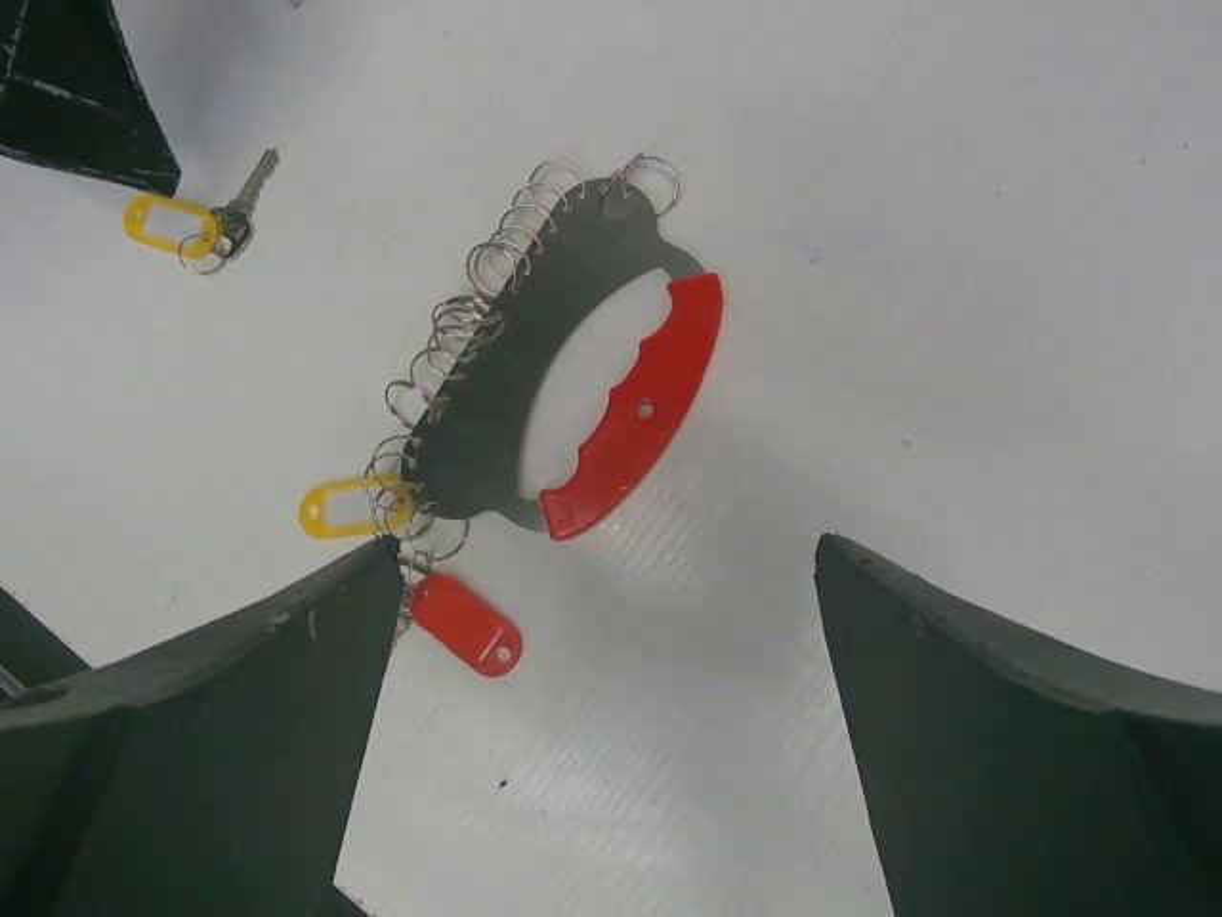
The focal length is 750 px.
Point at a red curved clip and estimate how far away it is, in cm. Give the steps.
Location: (646, 409)
Endpoints: (561, 539), (719, 282)
Apparent size = sqrt((719 - 561)^2 + (539 - 282)^2) = 302 px
Actual size ≈ 11.5 cm
Distance = focal length * actual size / apparent size = 750 * 11.5 / 302 = 28.6 cm
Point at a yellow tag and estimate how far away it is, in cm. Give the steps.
Location: (134, 224)
Endpoints: (164, 249), (179, 202)
Apparent size = sqrt((179 - 164)^2 + (249 - 202)^2) = 49 px
Actual size ≈ 2.2 cm
Distance = focal length * actual size / apparent size = 750 * 2.2 / 49 = 33.7 cm
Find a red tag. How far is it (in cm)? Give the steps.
Location: (447, 610)
Endpoints: (419, 586), (514, 663)
Apparent size = sqrt((514 - 419)^2 + (663 - 586)^2) = 122 px
Actual size ≈ 4.8 cm
Distance = focal length * actual size / apparent size = 750 * 4.8 / 122 = 29.5 cm
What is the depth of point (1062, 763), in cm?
6.9
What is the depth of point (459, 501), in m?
0.29
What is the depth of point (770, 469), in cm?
27.6
